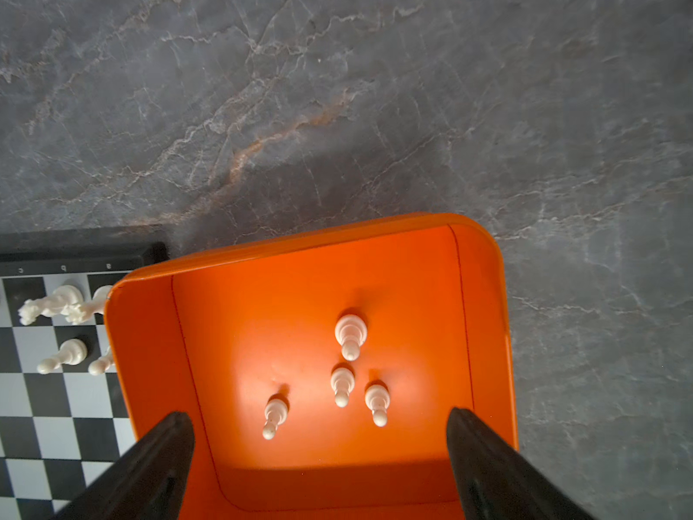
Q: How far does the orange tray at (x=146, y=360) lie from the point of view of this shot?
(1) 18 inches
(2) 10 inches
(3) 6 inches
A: 3
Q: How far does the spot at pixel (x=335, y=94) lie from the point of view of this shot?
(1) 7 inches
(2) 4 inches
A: 1
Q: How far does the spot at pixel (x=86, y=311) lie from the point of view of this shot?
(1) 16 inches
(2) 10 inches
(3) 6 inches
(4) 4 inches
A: 3
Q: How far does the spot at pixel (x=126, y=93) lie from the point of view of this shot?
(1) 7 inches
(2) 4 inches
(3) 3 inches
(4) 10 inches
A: 1
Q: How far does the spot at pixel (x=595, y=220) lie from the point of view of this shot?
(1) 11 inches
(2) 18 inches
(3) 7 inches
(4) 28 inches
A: 3
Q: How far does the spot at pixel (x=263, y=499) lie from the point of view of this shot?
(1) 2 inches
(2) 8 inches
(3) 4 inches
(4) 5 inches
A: 2
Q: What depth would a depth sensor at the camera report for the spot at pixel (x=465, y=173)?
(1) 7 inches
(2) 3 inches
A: 1
